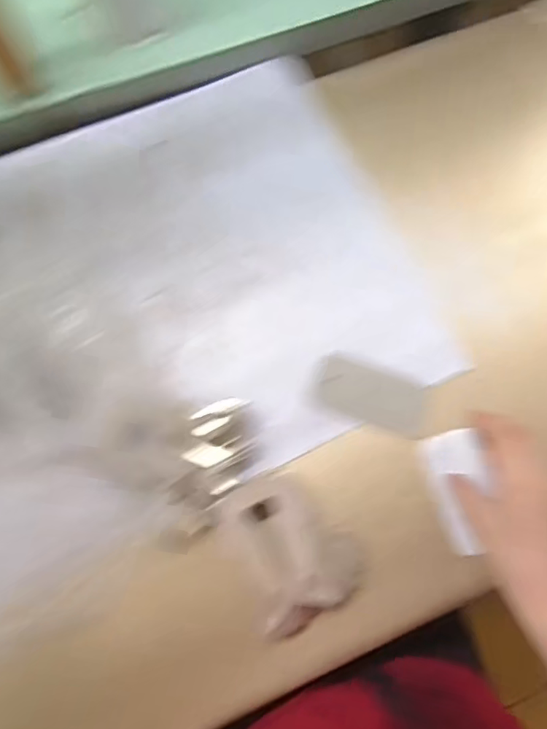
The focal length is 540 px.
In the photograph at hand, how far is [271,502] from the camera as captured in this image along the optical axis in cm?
43.8

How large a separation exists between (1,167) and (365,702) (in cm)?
56.3

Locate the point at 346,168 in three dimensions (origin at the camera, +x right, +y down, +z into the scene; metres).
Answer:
(0.075, -0.194, 0.537)

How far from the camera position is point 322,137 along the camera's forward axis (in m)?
0.546

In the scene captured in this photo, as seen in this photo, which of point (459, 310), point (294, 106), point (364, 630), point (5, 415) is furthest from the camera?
point (294, 106)

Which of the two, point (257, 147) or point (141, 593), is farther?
point (257, 147)

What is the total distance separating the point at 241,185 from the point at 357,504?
1.053ft

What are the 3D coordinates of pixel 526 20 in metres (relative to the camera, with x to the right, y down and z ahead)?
(0.280, -0.379, 0.572)

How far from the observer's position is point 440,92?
0.558 m

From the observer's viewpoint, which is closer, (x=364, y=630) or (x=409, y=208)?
(x=364, y=630)

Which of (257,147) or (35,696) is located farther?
(257,147)

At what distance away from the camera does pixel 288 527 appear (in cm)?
42.9

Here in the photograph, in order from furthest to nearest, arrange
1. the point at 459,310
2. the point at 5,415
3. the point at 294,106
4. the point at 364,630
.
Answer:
the point at 294,106
the point at 459,310
the point at 364,630
the point at 5,415

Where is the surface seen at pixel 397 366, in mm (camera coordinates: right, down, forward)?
(118, 2, 497)

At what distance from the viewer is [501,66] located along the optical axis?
56.2 centimetres

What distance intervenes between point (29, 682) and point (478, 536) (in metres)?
0.343

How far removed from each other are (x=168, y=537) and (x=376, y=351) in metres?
0.242

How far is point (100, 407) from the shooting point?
420mm

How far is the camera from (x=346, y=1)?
0.657 m

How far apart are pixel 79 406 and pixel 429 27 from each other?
20.75 inches

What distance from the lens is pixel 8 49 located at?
0.540 m

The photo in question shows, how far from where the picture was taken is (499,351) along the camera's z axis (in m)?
0.487

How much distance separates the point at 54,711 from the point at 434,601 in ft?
0.954
